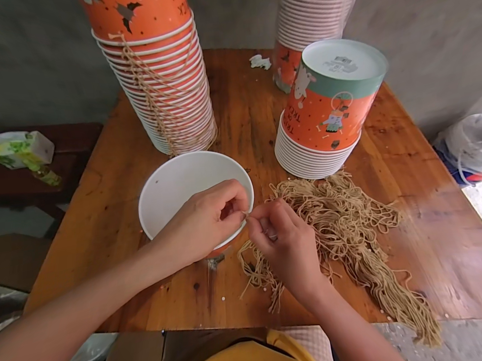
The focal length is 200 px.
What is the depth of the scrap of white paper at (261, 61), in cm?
71.0
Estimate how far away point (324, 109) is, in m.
0.342
